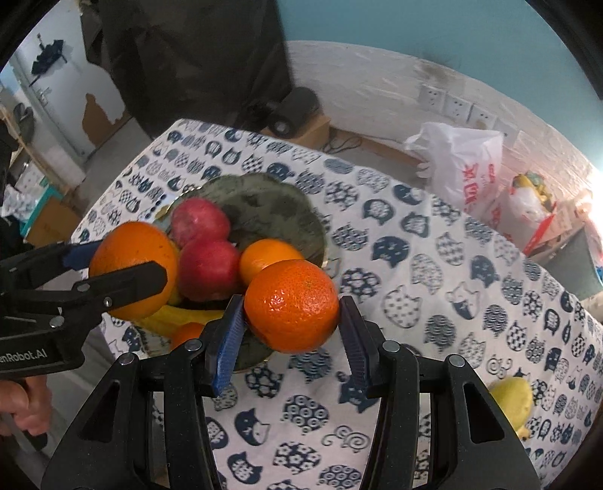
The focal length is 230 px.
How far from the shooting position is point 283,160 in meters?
0.327

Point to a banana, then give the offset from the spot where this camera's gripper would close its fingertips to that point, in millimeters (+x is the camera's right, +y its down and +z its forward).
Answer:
[176, 316], offset (-118, 38, 79)

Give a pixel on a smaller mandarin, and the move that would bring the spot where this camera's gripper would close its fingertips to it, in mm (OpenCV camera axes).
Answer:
(292,305), offset (-1, -9, -30)

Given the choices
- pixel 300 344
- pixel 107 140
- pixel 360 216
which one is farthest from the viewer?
pixel 107 140

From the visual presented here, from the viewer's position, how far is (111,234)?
0.112 metres

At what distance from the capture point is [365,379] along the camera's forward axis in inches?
2.57

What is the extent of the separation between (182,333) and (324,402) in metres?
0.137

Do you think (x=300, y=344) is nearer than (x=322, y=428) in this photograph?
Yes

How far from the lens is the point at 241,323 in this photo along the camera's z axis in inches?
4.22

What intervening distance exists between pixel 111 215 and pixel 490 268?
630 mm

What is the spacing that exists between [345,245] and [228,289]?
0.134m

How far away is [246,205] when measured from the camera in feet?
1.059

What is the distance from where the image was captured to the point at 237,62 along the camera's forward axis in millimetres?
563

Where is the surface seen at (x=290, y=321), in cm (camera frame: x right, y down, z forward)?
(-0.1, 3.4, 9.8)

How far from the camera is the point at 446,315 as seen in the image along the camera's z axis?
191 millimetres

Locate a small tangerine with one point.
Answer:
(187, 333)

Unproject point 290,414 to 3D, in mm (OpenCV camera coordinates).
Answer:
(-1, 152, 166)

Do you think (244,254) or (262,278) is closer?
(262,278)

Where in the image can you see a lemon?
(510, 399)

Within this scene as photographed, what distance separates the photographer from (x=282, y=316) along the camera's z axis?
99 millimetres

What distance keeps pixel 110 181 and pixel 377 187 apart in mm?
1687
